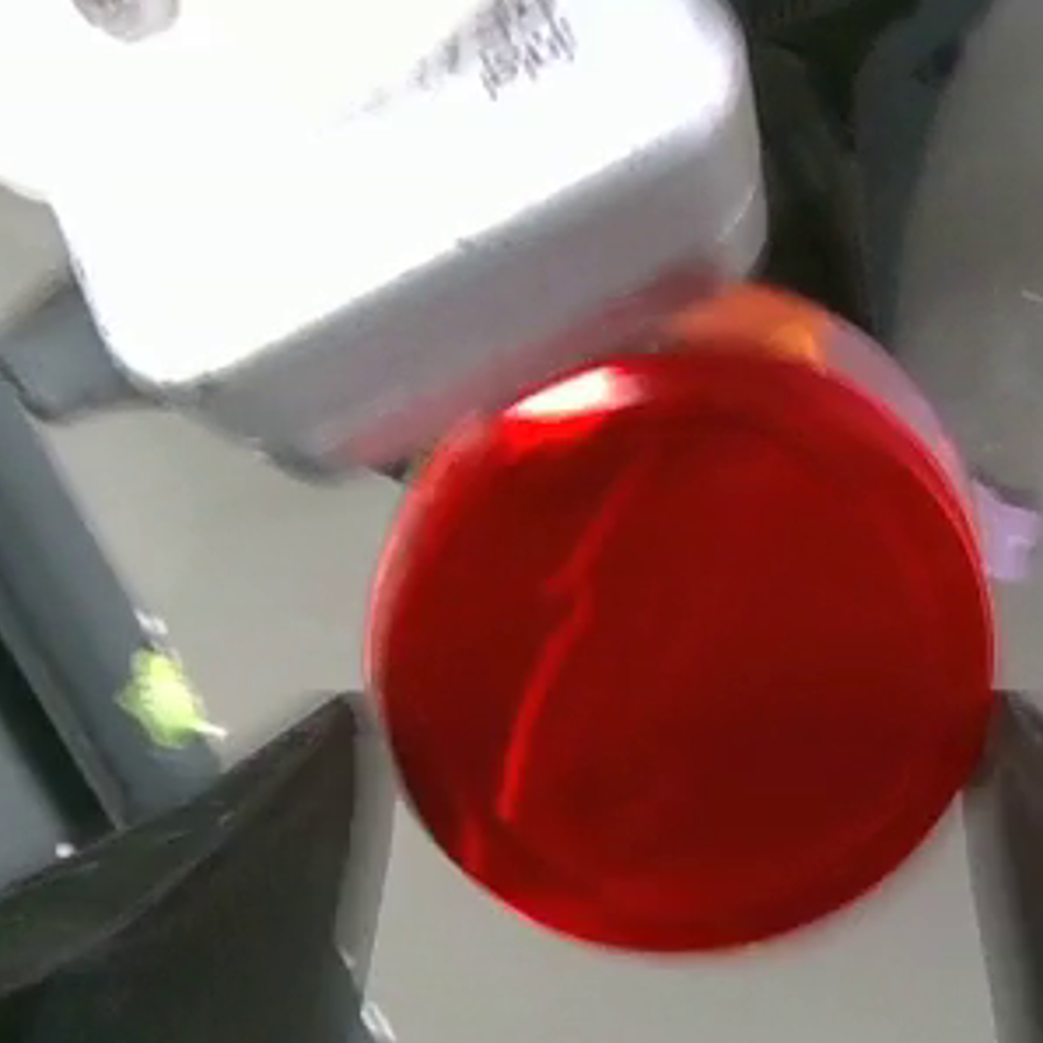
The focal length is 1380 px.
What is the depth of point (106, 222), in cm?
7.9
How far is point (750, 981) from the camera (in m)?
0.306
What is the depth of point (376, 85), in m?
0.076
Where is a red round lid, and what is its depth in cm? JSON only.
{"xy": [680, 659], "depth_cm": 13.3}
